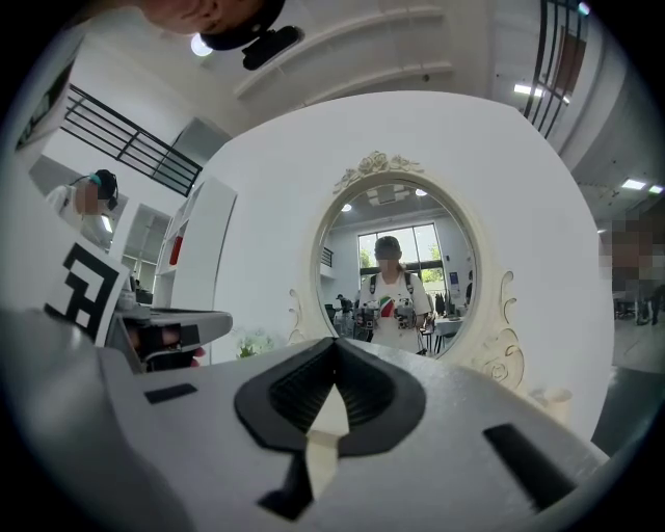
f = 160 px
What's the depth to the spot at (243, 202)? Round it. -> 91 centimetres.
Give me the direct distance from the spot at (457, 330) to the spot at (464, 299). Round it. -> 8 centimetres.
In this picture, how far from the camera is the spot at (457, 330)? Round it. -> 30 centimetres.
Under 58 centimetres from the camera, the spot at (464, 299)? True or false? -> True.
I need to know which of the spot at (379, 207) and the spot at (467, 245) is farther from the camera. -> The spot at (379, 207).
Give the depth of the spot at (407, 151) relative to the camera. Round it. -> 47 centimetres.
